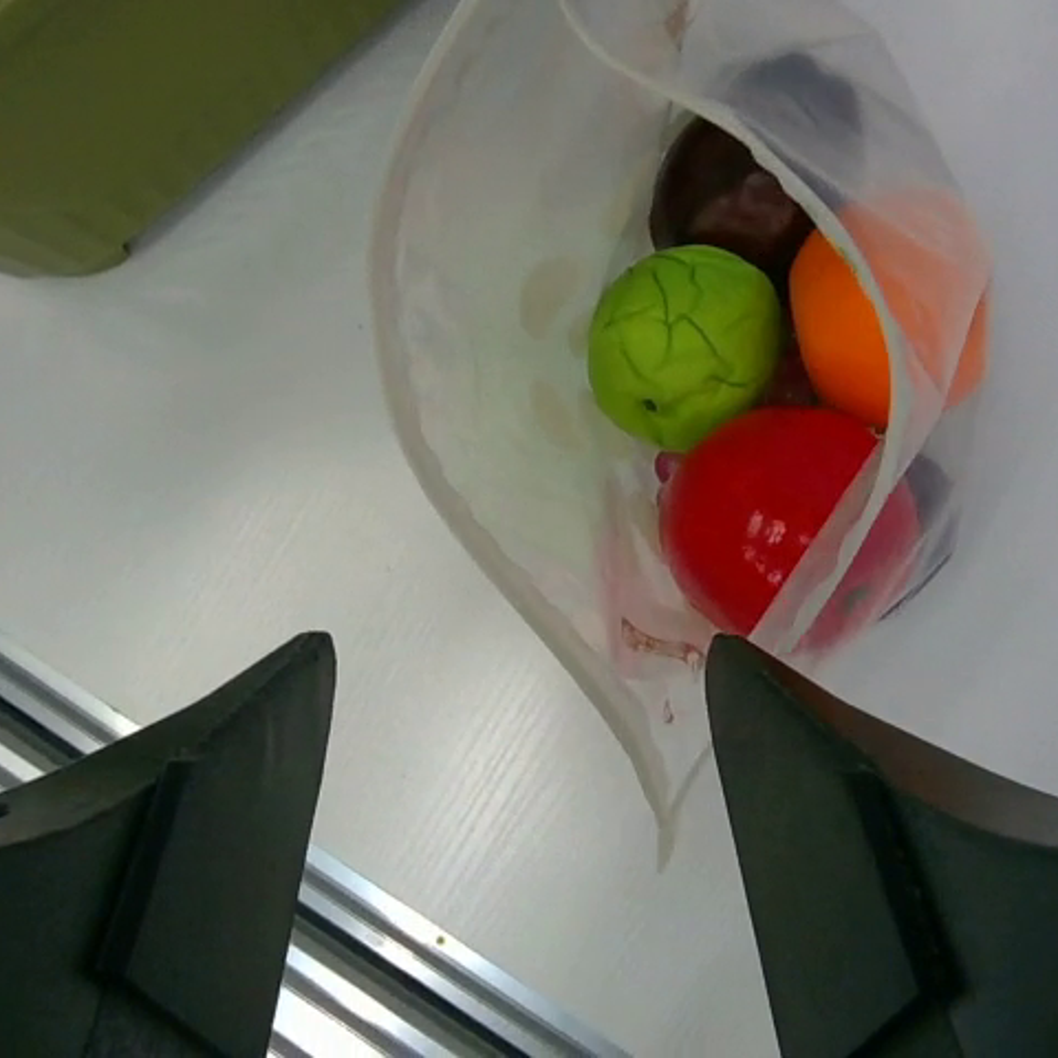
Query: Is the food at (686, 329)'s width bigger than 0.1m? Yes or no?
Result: no
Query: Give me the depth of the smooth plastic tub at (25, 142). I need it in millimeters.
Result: 287mm, roughly.
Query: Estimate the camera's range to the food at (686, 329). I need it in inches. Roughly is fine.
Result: Close to 12in.
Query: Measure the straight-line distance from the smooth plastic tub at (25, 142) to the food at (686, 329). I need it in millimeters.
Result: 232mm
